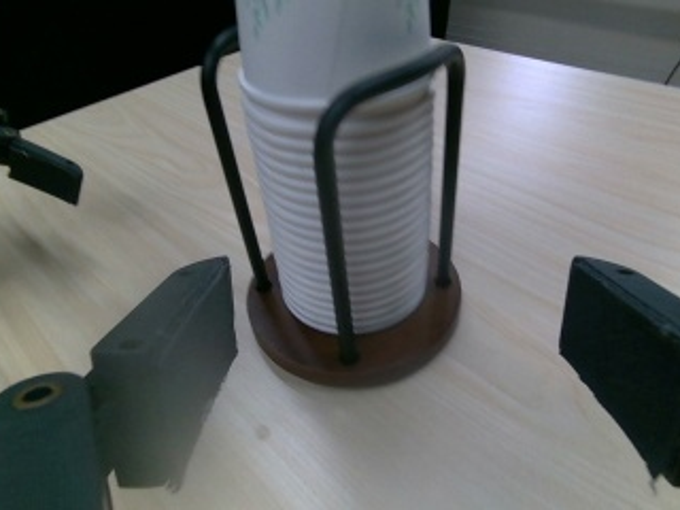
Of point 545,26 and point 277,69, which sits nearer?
point 277,69

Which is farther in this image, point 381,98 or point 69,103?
point 69,103

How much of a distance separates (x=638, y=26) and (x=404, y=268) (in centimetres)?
156.9

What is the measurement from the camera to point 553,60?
1.539m

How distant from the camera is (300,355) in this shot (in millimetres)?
201

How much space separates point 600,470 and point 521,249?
4.85 inches

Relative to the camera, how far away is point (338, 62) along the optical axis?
13.6 centimetres

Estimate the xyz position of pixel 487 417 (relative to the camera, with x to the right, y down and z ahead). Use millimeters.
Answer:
(60, 66, 184)

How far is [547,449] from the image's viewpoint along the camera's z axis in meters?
0.172

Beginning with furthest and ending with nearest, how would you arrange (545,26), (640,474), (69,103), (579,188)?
(545,26) > (69,103) > (579,188) > (640,474)

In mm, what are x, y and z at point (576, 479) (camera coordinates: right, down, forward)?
(86, 82, 163)

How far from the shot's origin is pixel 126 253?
0.285 metres

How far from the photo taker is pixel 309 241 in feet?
0.586

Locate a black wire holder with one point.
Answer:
(334,213)

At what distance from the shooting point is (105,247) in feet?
0.957

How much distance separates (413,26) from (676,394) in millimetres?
122

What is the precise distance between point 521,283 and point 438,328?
0.062 metres

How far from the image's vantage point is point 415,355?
7.71 inches
